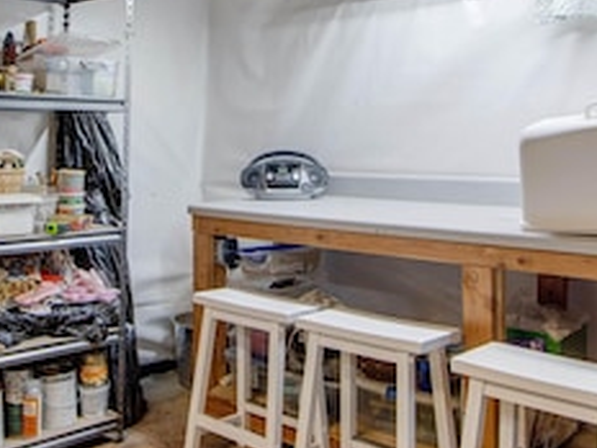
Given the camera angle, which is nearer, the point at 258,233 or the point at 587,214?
the point at 587,214

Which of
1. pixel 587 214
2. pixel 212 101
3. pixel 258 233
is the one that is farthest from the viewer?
pixel 212 101

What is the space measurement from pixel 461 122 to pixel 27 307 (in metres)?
1.84

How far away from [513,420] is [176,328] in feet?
6.37

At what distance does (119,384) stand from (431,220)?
4.44ft

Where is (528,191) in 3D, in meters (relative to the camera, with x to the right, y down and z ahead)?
(0.62, -0.10, 2.30)

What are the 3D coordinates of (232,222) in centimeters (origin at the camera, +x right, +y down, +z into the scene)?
(-26, -1, 293)

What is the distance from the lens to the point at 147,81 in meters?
3.64

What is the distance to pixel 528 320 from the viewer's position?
2899 mm

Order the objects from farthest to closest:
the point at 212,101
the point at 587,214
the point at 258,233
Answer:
the point at 212,101, the point at 258,233, the point at 587,214

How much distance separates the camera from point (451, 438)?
96.4 inches

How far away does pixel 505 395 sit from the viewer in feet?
6.88

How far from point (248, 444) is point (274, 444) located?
0.36ft

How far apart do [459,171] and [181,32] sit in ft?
5.03

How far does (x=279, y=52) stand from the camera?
3738mm

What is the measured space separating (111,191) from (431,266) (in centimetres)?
135

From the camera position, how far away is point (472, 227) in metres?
2.44

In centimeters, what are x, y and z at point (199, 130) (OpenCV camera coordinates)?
(-53, -50, 398)

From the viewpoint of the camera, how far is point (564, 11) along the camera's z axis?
2.86 m

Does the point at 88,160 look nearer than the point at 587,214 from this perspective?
No

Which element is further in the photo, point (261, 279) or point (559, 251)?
point (261, 279)

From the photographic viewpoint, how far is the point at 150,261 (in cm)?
372

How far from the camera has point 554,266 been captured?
2283 mm
